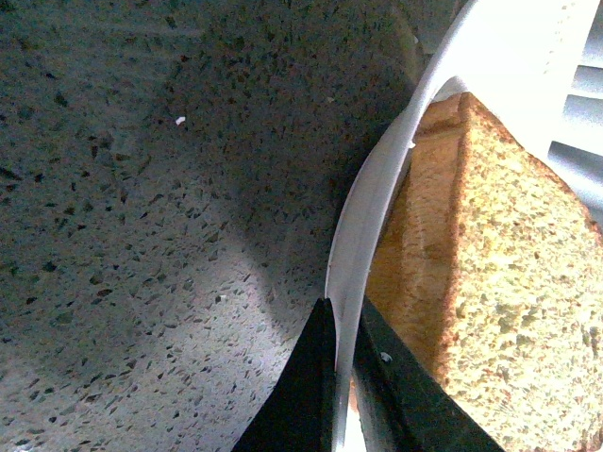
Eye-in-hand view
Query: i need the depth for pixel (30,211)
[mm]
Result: 63
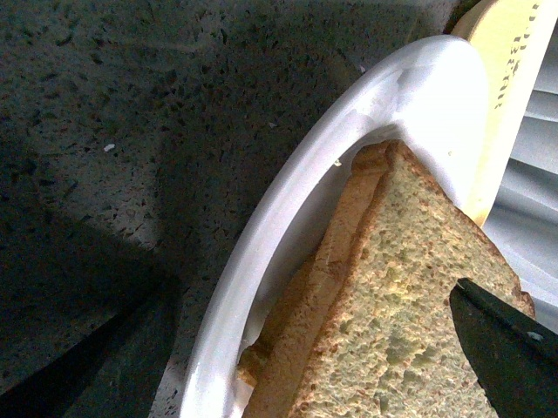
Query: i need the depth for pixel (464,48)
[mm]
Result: 112
